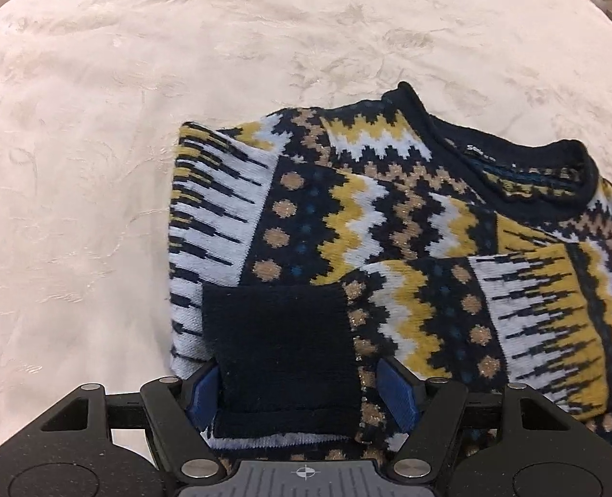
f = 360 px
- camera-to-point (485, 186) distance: 9.1 inches
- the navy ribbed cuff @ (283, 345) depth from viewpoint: 6.0 inches
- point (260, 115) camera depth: 9.2 inches
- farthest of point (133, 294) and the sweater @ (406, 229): the sweater @ (406, 229)
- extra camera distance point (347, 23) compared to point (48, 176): 4.9 inches
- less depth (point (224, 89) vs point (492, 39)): point (224, 89)
